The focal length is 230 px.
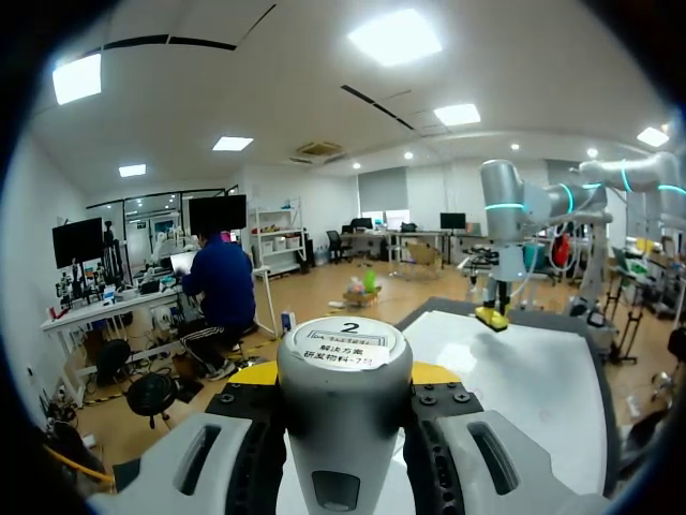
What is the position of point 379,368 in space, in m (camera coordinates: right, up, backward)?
(0.010, -0.032, -0.066)

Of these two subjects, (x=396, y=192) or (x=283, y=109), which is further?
(x=396, y=192)

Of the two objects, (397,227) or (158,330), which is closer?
(158,330)

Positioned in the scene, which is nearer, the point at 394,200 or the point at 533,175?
the point at 533,175

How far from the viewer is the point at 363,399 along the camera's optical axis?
0.06m

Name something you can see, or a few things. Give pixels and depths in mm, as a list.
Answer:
- grey probe (343, 414): 64 mm

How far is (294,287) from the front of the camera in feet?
13.05

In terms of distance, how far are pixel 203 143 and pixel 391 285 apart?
13.045 ft

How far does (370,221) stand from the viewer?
5.81m

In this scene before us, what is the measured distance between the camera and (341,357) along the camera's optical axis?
6.9 centimetres

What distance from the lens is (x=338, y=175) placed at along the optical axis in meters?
5.84

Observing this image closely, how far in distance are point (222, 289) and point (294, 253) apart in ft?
12.77

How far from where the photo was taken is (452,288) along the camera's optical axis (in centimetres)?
338.7

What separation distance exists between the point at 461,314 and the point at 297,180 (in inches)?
205.90

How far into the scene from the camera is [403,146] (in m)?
3.88

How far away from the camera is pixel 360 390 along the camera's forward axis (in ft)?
0.21

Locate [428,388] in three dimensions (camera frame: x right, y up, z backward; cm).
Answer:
(3.0, -4.6, -7.2)

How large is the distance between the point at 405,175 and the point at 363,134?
2.15m
